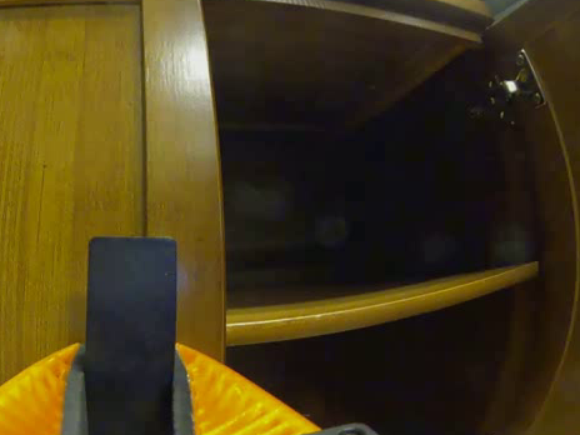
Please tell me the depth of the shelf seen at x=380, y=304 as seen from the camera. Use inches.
Somewhere near 9.4 inches.
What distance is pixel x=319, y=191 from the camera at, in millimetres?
Approximately 640 millimetres.
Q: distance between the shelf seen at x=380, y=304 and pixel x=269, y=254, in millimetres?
378 millimetres or so.
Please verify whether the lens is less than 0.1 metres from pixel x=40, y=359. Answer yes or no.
No.
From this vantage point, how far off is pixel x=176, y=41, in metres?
Depth: 0.185 metres.
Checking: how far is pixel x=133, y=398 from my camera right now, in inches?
I'd estimate 4.5 inches.
